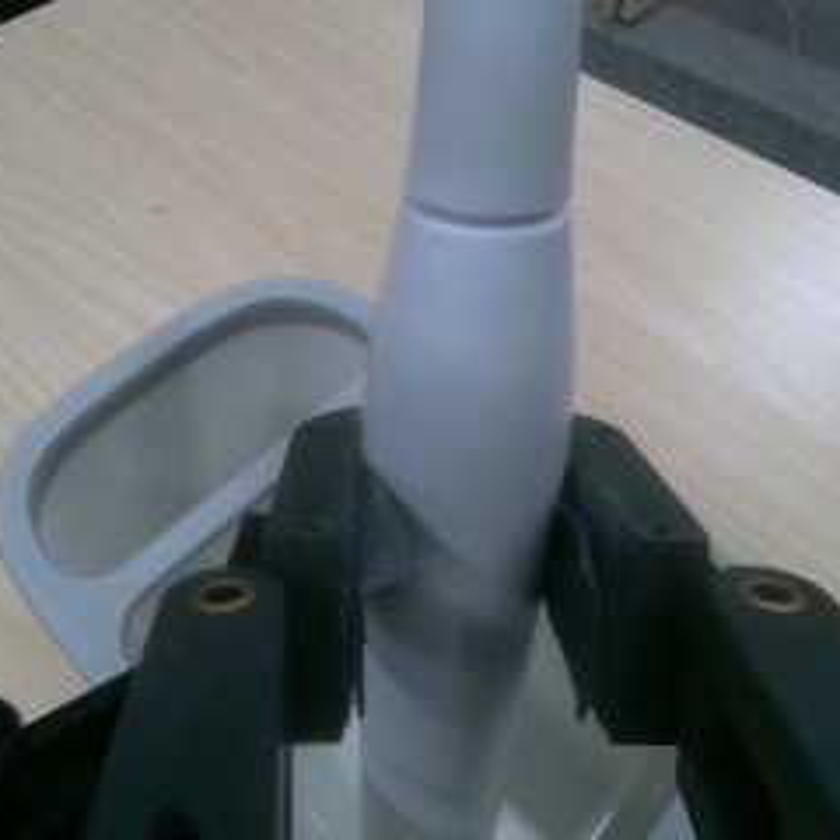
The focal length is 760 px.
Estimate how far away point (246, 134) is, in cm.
34.3
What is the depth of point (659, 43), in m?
1.419
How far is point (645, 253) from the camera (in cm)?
30.3
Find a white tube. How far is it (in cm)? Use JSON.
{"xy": [470, 330], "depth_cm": 7.8}
